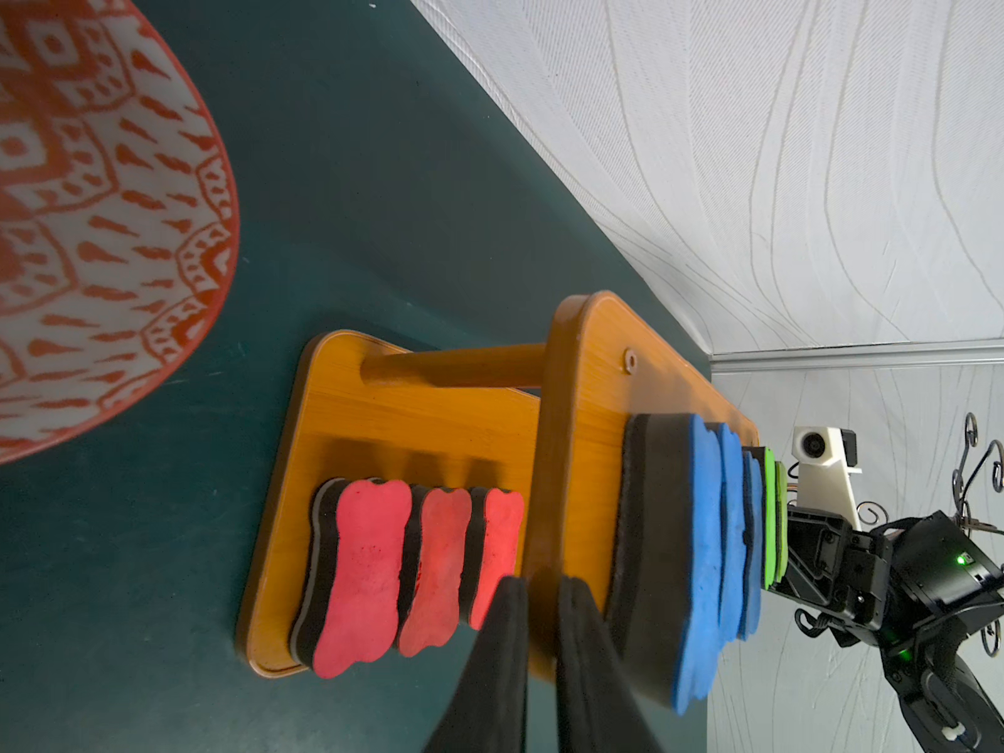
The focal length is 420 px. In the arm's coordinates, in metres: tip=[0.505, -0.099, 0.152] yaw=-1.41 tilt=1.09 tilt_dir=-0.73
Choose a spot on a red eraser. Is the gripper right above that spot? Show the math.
Red eraser: at (435, 529)
Spot straight below the gripper: (268, 525)
Error right in the image ≈ 0.066 m
Error up in the image ≈ -0.011 m
Image right, in the arm's axes = (cos(yaw), sin(yaw)) = (cos(-1.41), sin(-1.41)) = (0.160, -0.987)
Image up, in the arm's axes = (-sin(yaw), cos(yaw)) = (0.987, 0.160)
Move = error right × image right + error up × image up = 0.066 × (0.160, -0.987) + (-0.011) × (0.987, 0.160) = (0.000, -0.067) m
Target = tip + move = (0.505, -0.099) + (0.000, -0.067) = (0.505, -0.166) m
Length of the move = √(0.000² + (-0.067)²) = 0.067 m
Lined up (within 0.02 m)? 0.067 ≥ 0.02, so no
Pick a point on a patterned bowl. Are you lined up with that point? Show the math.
Patterned bowl: at (93, 197)
Spot straight below the gripper: (268, 525)
Error right in the image ≈ -0.061 m
Error up in the image ≈ 0.098 m
Image right, in the arm's axes = (cos(yaw), sin(yaw)) = (cos(-1.41), sin(-1.41)) = (0.160, -0.987)
Image up, in the arm's axes = (-sin(yaw), cos(yaw)) = (0.987, 0.160)
Move = error right × image right + error up × image up = -0.061 × (0.160, -0.987) + 0.098 × (0.987, 0.160) = (0.087, 0.076) m
Target = tip + move = (0.505, -0.099) + (0.087, 0.076) = (0.592, -0.023) m
Length of the move = √(0.087² + 0.076²) = 0.116 m
Lined up (within 0.02 m)? 0.116 ≥ 0.02, so no
